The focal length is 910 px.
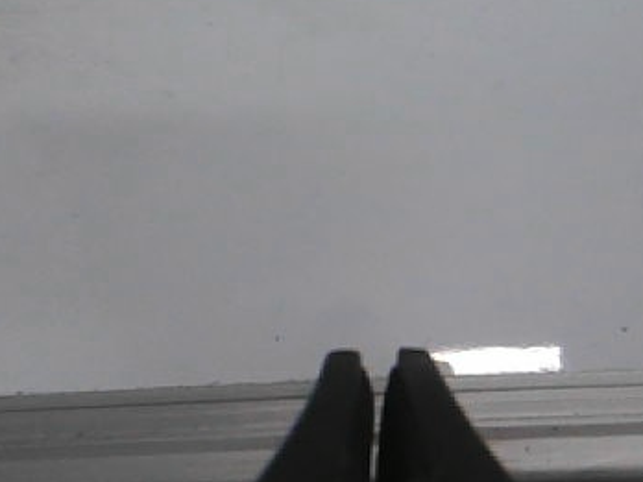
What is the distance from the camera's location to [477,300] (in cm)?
17.6

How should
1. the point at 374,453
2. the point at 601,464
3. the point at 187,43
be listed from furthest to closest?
the point at 187,43 → the point at 601,464 → the point at 374,453

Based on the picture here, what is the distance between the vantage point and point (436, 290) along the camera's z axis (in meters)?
0.18

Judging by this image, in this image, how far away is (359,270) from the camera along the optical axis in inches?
7.02

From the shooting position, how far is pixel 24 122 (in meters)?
0.19

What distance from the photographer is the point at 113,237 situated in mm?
183

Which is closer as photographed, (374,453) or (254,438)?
(374,453)

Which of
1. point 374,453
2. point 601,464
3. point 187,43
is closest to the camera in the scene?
point 374,453

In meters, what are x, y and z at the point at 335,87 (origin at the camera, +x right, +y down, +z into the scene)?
(0.003, -0.031, 0.180)

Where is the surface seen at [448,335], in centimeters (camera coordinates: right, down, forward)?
(2.4, 1.8, 17.6)

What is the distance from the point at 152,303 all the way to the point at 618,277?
0.296 ft

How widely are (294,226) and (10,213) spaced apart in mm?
56

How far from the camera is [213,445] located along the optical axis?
0.17m

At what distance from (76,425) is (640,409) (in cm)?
10.4

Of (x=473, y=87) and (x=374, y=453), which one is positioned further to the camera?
(x=473, y=87)

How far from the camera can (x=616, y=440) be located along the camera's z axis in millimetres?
168

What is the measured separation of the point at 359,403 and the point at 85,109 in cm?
10.9

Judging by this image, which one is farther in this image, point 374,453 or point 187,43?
point 187,43

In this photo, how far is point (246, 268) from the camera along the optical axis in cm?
18.0

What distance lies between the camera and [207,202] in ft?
0.60

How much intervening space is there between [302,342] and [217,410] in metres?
0.02

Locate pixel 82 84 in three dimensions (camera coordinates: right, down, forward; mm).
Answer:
(-48, -32, 185)

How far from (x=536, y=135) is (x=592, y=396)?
0.165 ft
